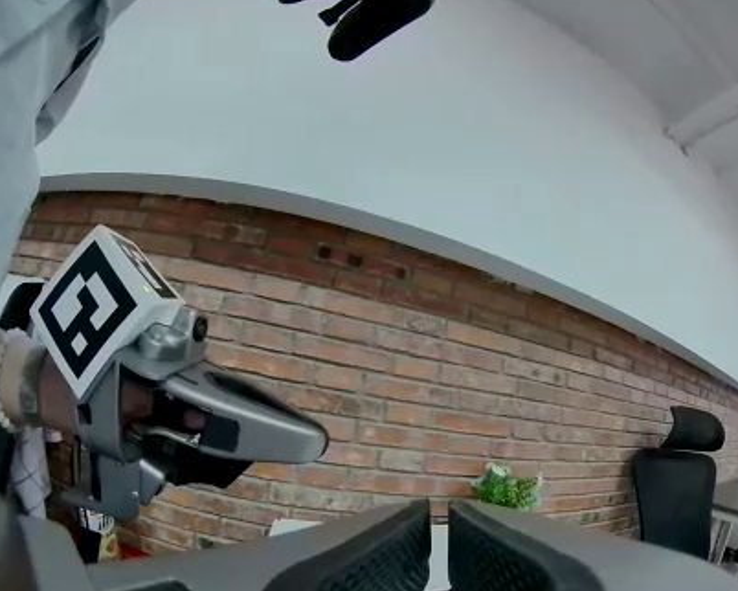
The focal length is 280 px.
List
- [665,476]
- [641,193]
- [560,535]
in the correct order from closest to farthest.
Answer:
[560,535] < [665,476] < [641,193]

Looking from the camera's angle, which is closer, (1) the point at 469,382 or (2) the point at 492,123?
(1) the point at 469,382

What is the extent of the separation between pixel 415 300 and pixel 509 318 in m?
0.286

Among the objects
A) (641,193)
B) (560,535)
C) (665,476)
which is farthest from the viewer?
(641,193)

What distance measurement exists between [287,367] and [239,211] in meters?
0.430

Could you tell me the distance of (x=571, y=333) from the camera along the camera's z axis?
2.451 feet

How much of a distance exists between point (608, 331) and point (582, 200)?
0.478 meters

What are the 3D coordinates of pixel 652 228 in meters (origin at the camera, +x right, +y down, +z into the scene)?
(1.088, -0.349, 0.772)

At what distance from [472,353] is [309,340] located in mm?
424

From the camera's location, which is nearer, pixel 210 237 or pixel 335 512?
pixel 335 512

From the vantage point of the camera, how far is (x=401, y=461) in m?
0.604

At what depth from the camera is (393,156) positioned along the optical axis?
0.678 m

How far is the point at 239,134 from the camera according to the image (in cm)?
66.3

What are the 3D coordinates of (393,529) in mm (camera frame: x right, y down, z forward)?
(4, 75, 70)

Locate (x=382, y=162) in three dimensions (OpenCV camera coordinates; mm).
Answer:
(23, -319, 669)

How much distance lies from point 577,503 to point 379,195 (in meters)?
1.121

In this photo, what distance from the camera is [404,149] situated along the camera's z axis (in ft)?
2.261

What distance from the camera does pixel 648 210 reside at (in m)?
0.798

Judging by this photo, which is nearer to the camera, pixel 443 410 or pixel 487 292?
pixel 443 410

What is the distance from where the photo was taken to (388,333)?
69.4cm

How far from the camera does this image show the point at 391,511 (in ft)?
0.275

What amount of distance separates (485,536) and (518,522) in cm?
1.2

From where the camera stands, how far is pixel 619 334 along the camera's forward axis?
770mm
